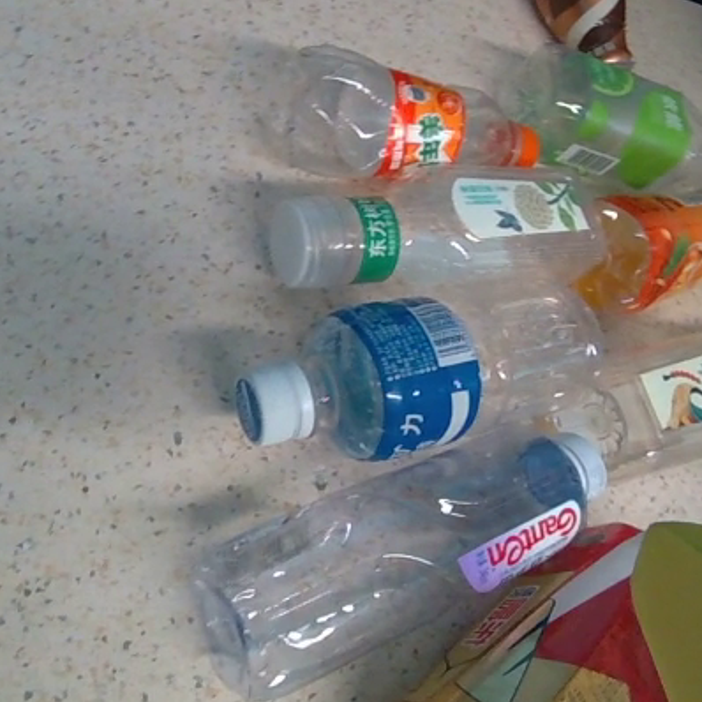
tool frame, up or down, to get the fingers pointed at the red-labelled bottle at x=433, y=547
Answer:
To aim directly at the red-labelled bottle at x=433, y=547, the end effector must shift, in its own frame, down.
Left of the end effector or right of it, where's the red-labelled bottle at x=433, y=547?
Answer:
I'd say right.
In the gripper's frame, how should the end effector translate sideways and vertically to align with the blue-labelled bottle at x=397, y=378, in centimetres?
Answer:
Go 3.9 cm to the right and 6.8 cm down.
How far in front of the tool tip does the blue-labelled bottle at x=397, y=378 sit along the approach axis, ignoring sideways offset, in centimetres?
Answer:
Around 14.7 cm to go.
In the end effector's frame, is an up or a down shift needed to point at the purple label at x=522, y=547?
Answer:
In the tool frame, pointing straight at the purple label at x=522, y=547 requires the gripper to move down.
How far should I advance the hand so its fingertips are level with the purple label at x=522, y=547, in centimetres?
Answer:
Looks like 12.1 cm.
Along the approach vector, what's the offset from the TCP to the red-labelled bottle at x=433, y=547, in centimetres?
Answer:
Still 11.1 cm.
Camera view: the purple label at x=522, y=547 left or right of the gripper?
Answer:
Right, judging by the image.
